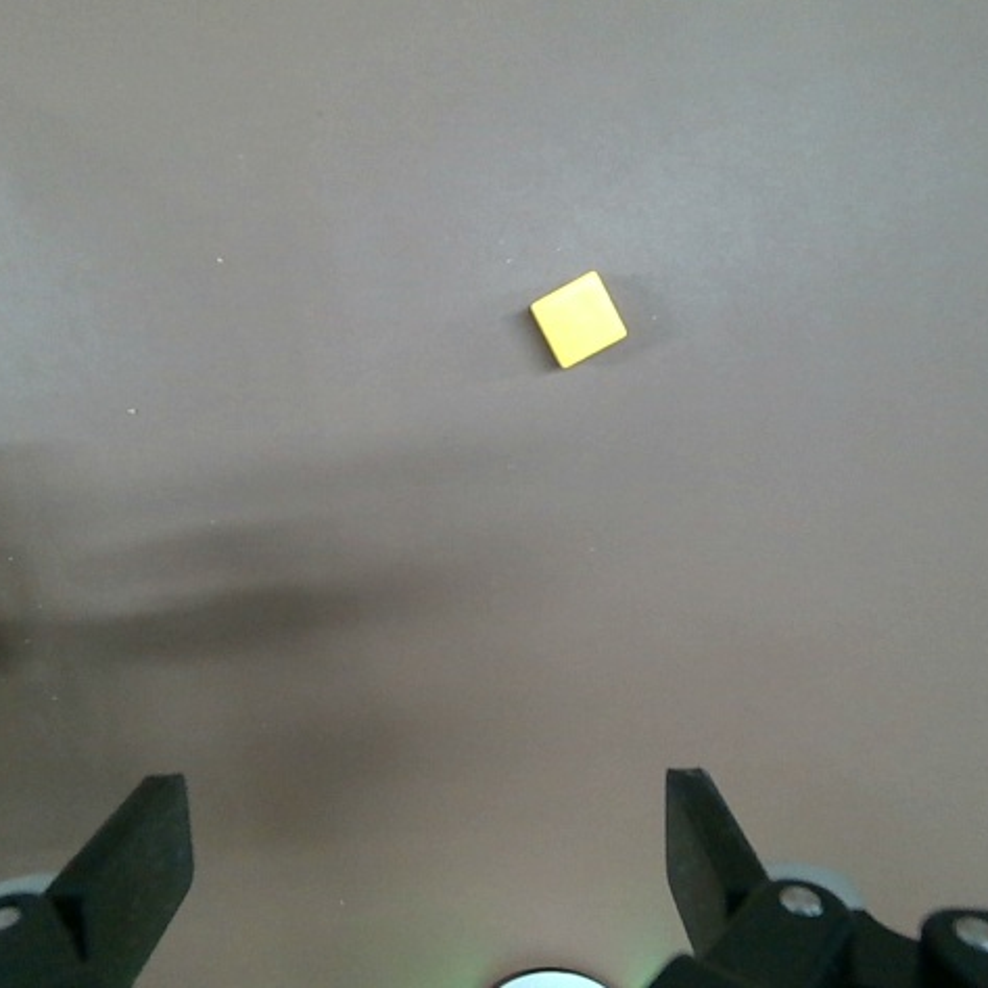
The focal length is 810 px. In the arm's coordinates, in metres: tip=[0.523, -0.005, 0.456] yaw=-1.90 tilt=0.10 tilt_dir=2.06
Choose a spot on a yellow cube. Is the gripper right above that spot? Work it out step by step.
Yellow cube: pixel (581, 320)
Where the gripper would land: (501, 455)
Gap right in the image ≈ 0.057 m
Gap up in the image ≈ 0.099 m
Image right, in the arm's axes = (cos(yaw), sin(yaw)) = (cos(-1.90), sin(-1.90)) = (-0.323, -0.946)
Image up, in the arm's axes = (-sin(yaw), cos(yaw)) = (0.946, -0.323)
Move = gap right × image right + gap up × image up = 0.057 × (-0.323, -0.946) + 0.099 × (0.946, -0.323) = (0.075, -0.086) m
New position = tip + move = (0.523, -0.005) + (0.075, -0.086) = (0.598, -0.091) m
Distance to move = √(0.075² + (-0.086)²) = 0.114 m
Lined up (within 0.02 m)? 0.114 ≥ 0.02, so no
